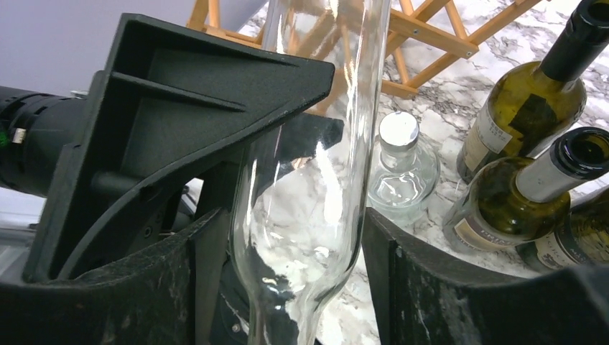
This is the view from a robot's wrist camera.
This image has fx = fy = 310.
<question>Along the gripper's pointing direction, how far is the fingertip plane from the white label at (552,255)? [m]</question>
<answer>~0.060 metres</answer>
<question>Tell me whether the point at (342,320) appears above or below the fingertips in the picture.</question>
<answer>below</answer>
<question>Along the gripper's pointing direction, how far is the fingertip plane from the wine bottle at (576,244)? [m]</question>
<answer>~0.049 metres</answer>
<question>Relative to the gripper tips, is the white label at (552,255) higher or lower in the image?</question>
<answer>lower</answer>
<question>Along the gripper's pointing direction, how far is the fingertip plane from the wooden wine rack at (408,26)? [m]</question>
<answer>~0.288 metres</answer>
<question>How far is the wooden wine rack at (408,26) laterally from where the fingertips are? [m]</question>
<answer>right: 0.128 metres</answer>
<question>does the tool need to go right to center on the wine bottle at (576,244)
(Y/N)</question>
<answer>Y</answer>
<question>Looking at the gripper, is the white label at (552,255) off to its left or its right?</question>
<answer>right</answer>
